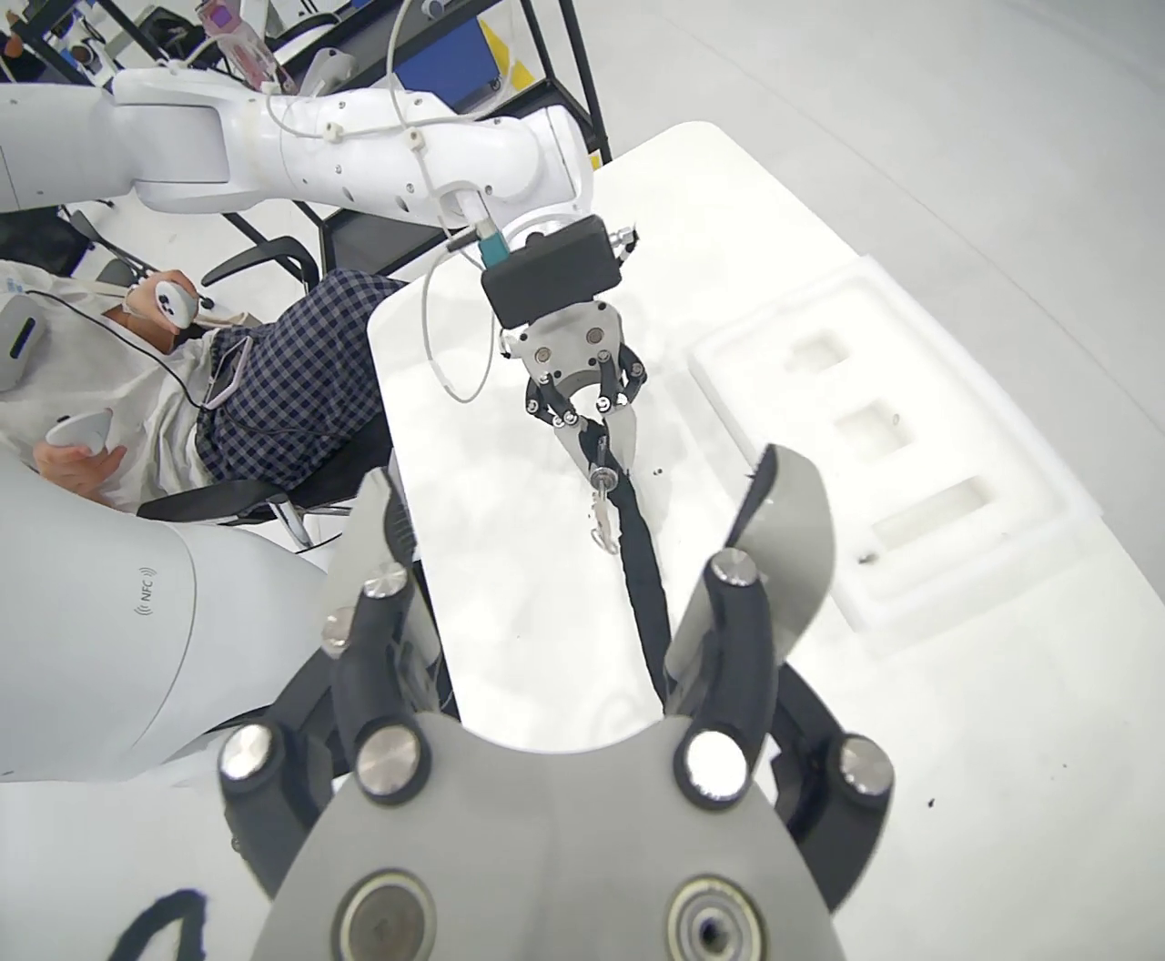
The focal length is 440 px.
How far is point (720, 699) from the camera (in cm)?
6.6
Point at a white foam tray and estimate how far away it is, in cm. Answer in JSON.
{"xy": [944, 485], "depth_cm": 35.0}
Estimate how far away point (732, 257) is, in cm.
51.9
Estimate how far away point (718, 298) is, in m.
0.506
